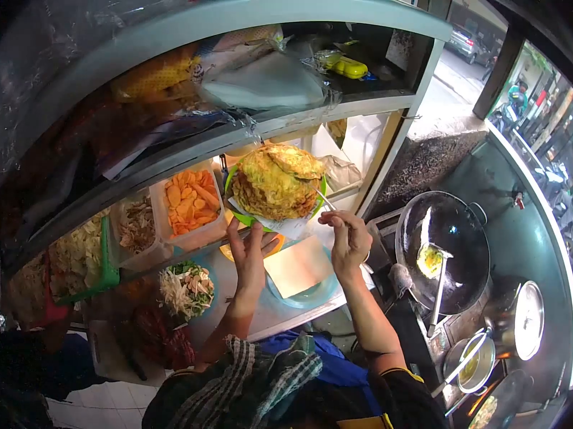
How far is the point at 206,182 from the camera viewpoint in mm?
482

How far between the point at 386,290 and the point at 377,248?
7.35 inches

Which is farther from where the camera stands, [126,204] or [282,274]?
[282,274]

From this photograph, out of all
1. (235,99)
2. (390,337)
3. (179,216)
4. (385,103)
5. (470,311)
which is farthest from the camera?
(470,311)

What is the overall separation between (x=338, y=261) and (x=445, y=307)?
585 millimetres

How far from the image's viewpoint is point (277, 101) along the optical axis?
0.202m

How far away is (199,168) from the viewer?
0.504m

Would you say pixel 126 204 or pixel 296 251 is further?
pixel 296 251

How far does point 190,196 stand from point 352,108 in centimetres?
37.9

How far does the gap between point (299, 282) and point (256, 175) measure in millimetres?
396

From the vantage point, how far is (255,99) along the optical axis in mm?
202

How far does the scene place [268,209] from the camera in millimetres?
427

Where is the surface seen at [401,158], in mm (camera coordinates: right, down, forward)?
(322, -159, 544)

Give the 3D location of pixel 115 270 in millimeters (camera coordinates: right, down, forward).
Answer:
(-386, 124, 372)

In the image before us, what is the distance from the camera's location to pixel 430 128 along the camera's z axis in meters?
0.529

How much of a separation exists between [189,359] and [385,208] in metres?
0.920

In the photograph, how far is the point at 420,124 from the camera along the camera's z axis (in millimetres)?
531

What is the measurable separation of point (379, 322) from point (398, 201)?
1.986 feet

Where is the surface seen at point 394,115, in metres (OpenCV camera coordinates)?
(0.170, -0.158, 0.293)

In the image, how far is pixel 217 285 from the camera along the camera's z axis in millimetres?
648

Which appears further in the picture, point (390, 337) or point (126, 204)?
point (126, 204)

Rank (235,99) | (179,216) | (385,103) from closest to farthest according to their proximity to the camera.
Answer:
(235,99) < (385,103) < (179,216)

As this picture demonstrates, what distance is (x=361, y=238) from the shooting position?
1.043ft
